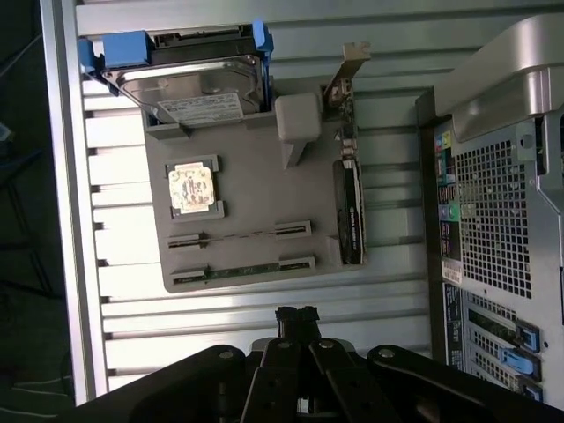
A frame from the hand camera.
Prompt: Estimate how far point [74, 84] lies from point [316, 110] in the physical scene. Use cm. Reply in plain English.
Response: approx 28.9 centimeters

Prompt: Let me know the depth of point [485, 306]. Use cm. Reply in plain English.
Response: I'd estimate 31.7 centimeters.

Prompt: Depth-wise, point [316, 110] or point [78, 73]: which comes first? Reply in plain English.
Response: Point [316, 110].

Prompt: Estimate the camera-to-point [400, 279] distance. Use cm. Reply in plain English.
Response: Close to 37.1 centimeters.

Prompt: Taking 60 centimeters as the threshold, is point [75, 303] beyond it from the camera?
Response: No.

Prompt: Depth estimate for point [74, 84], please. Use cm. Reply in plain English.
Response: About 36.4 centimeters.

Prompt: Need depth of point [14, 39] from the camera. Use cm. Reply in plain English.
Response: Roughly 119.1 centimeters from the viewpoint.

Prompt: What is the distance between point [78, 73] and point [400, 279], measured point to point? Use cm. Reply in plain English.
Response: Around 40.7 centimeters, point to point.

